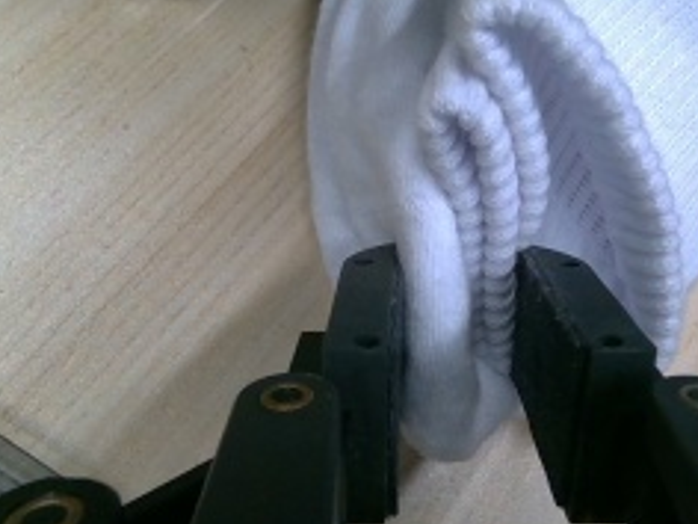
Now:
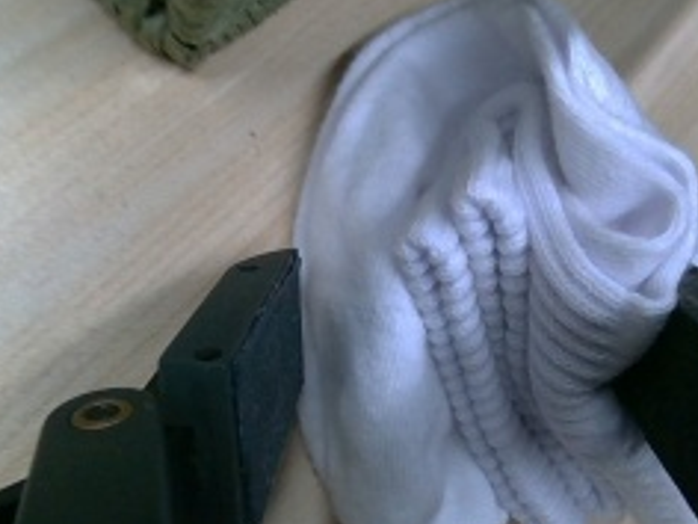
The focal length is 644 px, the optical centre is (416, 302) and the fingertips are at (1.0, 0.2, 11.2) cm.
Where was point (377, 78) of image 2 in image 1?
out of view
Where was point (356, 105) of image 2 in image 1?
[345, 11]
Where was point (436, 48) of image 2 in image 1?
out of view
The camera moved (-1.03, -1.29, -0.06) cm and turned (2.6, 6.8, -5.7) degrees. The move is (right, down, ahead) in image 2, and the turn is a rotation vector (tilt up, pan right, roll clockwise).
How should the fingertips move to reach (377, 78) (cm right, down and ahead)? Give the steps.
Same point in image 1: out of view, so can't triangulate
Depth ≈ 10.2 cm
Right of the camera = (x - centre x) × depth / focal length = (377 - 416) × 10.2 / 644 = -0.6 cm
Down from the camera = (y - centre y) × depth / focal length = (78 - 302) × 10.2 / 644 = -3.5 cm
Offset = (right, down, depth) - fingertips = (-0.6, -3.5, 10.2) - (1.0, 0.2, 11.2) = (-1.6, -3.7, -1.0) cm
Between the fingers? no
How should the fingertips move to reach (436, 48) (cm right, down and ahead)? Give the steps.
Same point in image 1: out of view, so can't triangulate
Depth ≈ 9.9 cm
Right of the camera = (x - centre x) × depth / focal length = (436 - 416) × 9.9 / 644 = 0.3 cm
Down from the camera = (y - centre y) × depth / focal length = (48 - 302) × 9.9 / 644 = -3.9 cm
Offset = (right, down, depth) - fingertips = (0.3, -3.9, 9.9) - (1.0, 0.2, 11.2) = (-0.7, -4.1, -1.3) cm
Between the fingers? no
